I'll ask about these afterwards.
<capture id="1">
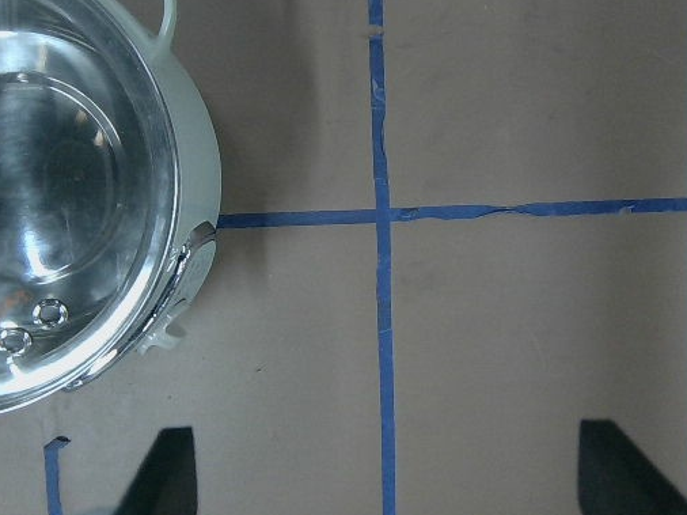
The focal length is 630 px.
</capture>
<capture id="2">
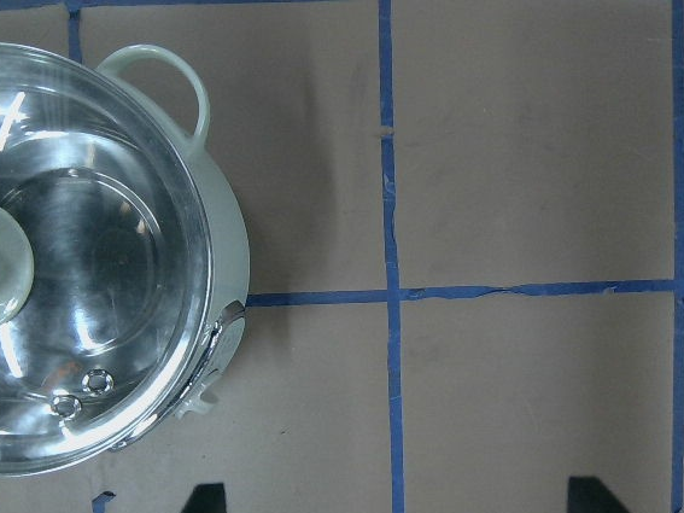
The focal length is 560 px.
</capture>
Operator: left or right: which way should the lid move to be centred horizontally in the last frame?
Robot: Right.
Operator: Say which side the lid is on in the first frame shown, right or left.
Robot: Left.
